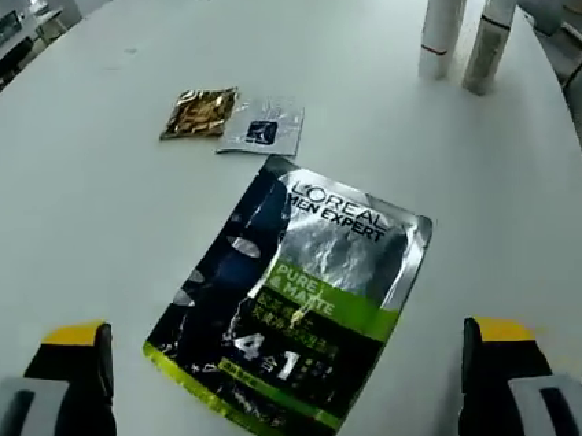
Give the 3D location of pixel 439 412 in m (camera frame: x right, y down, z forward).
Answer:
(0.081, 0.110, 0.119)

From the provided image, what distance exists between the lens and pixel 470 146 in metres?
0.200

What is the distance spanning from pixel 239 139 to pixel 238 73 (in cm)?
10.1

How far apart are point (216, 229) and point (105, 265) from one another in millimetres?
91

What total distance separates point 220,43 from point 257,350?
343mm

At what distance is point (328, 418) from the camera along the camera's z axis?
4.92 inches

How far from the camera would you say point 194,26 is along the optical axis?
353 millimetres

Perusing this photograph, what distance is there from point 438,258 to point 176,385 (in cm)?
17.4

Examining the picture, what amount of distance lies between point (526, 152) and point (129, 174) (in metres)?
0.349

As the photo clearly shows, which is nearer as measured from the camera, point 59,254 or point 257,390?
point 257,390

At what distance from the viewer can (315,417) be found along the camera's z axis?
0.413ft

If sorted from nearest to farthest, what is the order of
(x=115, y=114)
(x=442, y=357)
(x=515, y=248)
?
1. (x=442, y=357)
2. (x=515, y=248)
3. (x=115, y=114)

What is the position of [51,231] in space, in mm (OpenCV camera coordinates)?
(-218, 18, 198)

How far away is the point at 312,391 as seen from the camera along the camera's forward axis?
0.436ft

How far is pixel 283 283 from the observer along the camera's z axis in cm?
16.2

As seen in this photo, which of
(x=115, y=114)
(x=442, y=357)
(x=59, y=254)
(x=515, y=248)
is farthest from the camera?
(x=115, y=114)

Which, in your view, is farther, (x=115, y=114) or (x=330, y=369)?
(x=115, y=114)

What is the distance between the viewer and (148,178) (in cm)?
21.3

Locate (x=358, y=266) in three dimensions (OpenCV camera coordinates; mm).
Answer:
(39, 28, 162)

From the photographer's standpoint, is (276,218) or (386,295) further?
(276,218)

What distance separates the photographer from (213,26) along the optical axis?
1.120ft

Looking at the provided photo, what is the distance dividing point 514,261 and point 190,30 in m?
0.473

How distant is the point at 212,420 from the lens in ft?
0.422
